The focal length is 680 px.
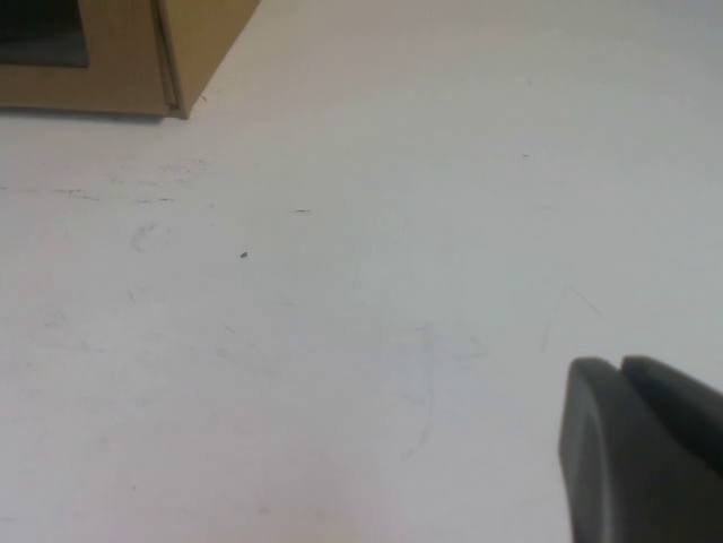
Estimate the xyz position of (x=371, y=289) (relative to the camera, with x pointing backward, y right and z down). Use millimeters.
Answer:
(-322, 9, 5)

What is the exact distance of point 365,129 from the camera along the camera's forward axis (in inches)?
17.23

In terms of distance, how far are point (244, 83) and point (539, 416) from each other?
33.2 centimetres

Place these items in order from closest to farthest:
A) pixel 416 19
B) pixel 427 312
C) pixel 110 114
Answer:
1. pixel 427 312
2. pixel 110 114
3. pixel 416 19

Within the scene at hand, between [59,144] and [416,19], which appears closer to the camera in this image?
[59,144]

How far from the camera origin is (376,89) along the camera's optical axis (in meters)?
0.48

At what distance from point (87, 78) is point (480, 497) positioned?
1.145ft

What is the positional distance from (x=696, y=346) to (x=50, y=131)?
390 mm

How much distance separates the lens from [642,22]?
22.22 inches

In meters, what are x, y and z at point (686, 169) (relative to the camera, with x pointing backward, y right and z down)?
(-0.397, 0.192, -0.064)

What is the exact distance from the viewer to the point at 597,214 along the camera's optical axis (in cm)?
36.5

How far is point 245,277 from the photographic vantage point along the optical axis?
1.083 feet

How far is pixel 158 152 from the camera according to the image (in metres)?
0.42

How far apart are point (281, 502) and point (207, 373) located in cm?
6.9

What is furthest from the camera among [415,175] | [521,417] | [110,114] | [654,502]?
[110,114]

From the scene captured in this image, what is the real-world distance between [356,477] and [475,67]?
0.36m

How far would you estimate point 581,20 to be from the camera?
1.864 feet

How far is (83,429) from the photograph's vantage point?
26.4 centimetres

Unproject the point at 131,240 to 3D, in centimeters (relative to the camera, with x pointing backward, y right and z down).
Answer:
(-35.4, -11.4, -2.0)

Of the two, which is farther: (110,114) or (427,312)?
(110,114)

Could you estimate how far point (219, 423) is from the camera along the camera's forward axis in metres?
0.27

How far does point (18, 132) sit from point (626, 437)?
44.9 centimetres

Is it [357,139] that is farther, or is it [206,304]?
[357,139]
